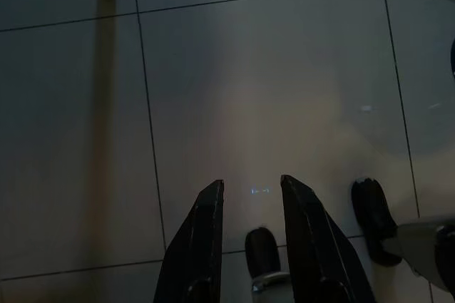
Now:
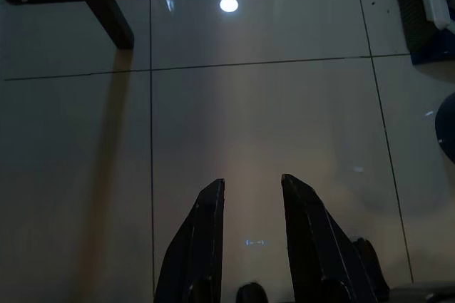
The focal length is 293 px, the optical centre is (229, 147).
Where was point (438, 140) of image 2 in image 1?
[453, 72]
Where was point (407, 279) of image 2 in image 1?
[414, 215]
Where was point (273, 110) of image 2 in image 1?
[274, 49]
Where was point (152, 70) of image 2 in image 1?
[139, 13]
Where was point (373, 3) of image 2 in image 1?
out of view
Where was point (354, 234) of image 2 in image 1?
[360, 175]
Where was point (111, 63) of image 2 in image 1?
[94, 7]
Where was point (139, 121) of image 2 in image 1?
[131, 71]
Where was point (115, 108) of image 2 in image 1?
[104, 58]
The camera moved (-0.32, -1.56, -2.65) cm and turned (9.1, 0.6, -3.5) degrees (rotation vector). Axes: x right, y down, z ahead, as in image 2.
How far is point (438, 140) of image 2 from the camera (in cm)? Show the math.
In image 1: (453, 72)
Lens distortion: small
Without the rotation = (453, 72) rotated by (-9.1, -0.6, 3.5) degrees = (446, 134)
Disparity in x = 446 − 438 = 8 px, too small to triangulate
Depth ≈ 67.1 cm
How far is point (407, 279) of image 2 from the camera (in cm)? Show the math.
In image 1: (414, 215)
Lens distortion: small
Without the rotation = (414, 215) rotated by (-9.1, -0.6, 3.5) degrees = (414, 278)
Disparity in x = 414 − 407 = 7 px, too small to triangulate
Depth ≈ 61.0 cm
